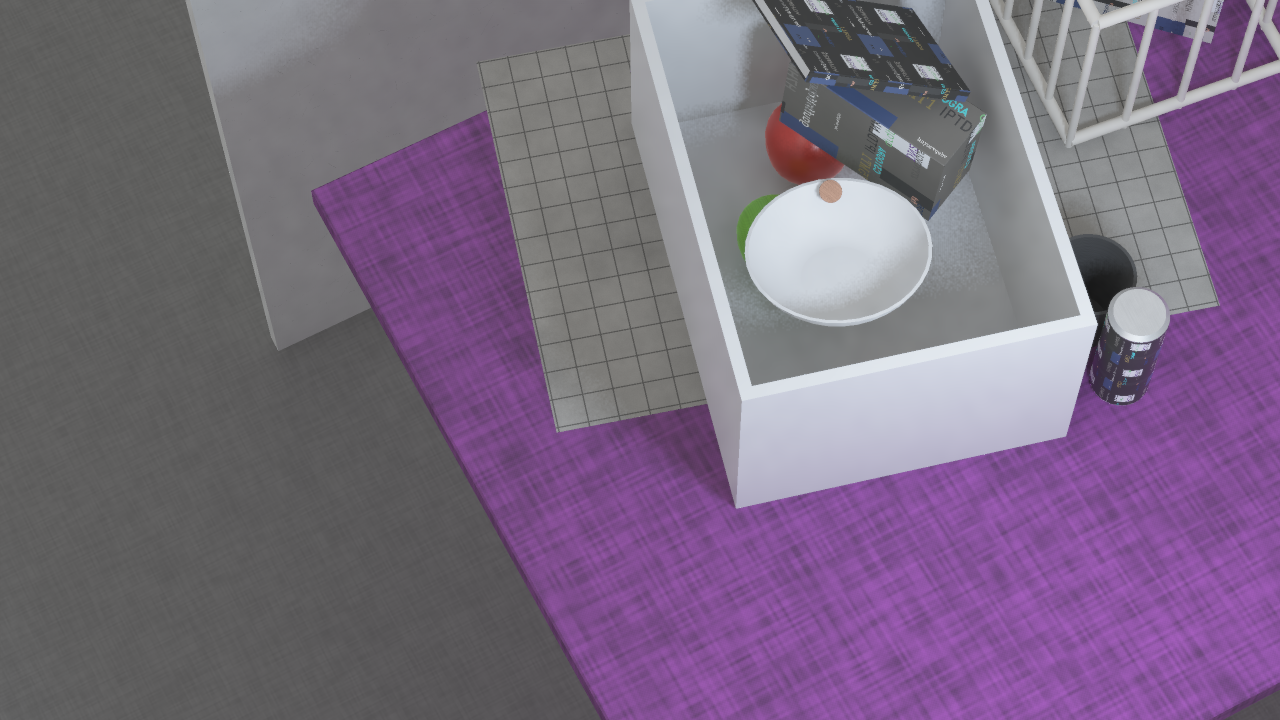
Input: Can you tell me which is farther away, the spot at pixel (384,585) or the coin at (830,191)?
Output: spot at pixel (384,585)
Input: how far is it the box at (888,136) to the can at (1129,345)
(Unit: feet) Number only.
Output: 0.9
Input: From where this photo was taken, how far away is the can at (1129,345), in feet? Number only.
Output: 8.6
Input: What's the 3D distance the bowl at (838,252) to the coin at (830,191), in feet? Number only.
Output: 0.2
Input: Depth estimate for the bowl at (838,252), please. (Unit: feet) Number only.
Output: 8.8
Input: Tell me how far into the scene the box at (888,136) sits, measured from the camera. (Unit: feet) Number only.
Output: 8.7
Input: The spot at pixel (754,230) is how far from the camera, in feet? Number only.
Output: 8.7
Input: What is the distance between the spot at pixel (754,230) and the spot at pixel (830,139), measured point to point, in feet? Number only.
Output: 0.5
